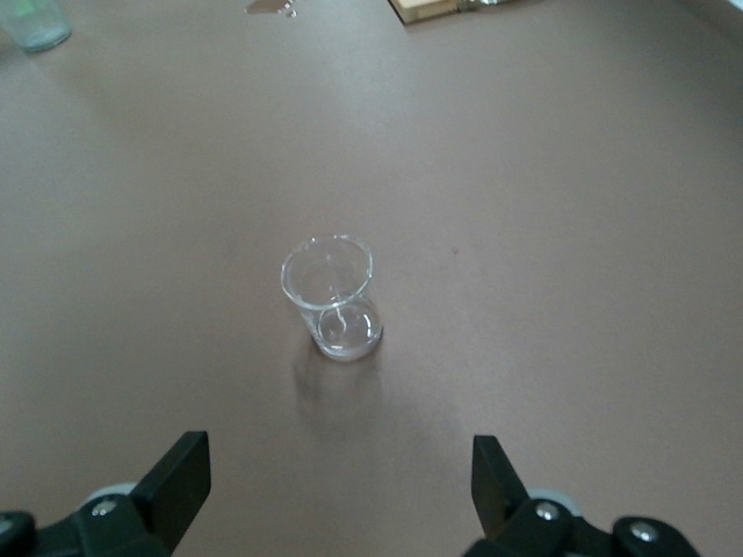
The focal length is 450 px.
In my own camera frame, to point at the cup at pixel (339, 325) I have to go up.
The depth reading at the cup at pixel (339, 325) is 28 cm.
